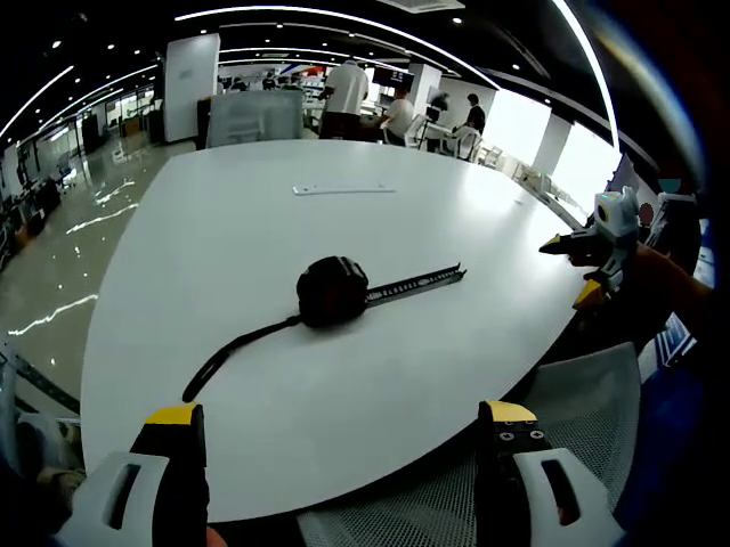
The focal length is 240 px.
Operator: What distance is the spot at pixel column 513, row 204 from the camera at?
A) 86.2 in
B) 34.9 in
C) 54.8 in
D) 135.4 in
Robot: B
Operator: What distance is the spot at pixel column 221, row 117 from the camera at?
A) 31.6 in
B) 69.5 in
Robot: A
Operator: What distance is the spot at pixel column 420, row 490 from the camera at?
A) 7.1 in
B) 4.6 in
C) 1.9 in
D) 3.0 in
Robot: A
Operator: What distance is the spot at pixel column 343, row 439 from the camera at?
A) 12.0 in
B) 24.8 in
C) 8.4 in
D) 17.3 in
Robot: C
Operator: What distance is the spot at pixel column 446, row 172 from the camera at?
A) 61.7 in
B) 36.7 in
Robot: B
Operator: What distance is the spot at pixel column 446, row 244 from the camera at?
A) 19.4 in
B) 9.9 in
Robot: A
